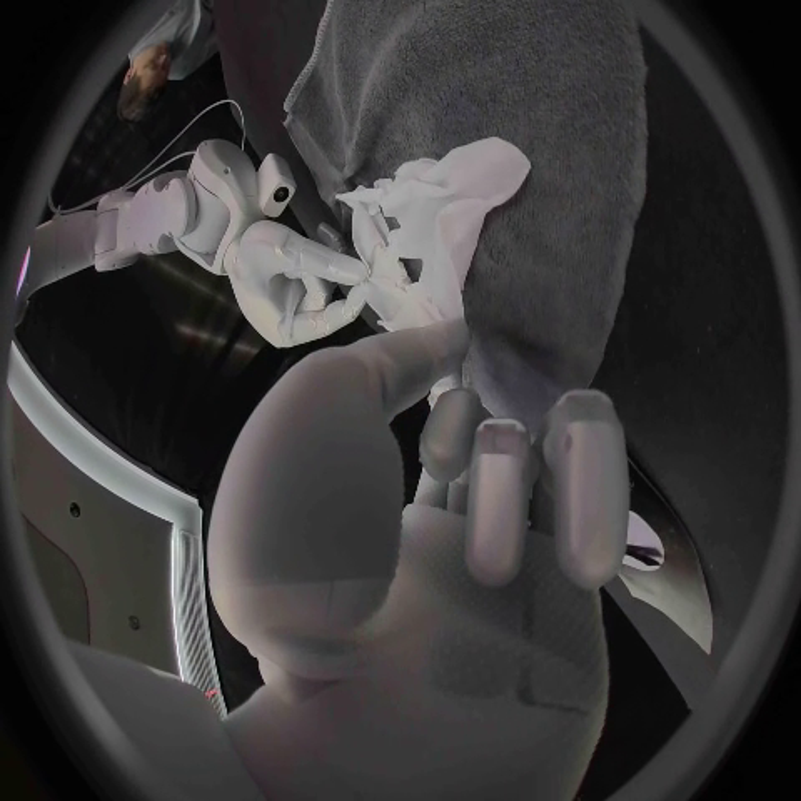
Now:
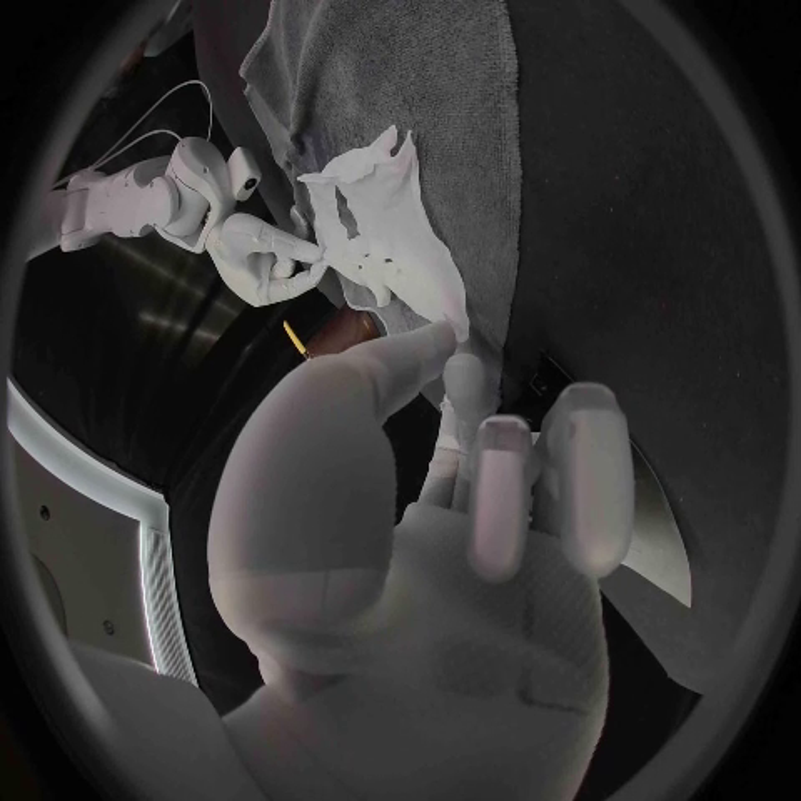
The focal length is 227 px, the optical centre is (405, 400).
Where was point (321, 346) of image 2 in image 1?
hidden
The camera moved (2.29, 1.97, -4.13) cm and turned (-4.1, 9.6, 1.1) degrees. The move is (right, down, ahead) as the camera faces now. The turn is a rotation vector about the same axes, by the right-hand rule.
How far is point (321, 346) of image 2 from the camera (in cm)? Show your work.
Same point in image 1: hidden, so can't triangulate
Estimated depth ≈ 36.2 cm
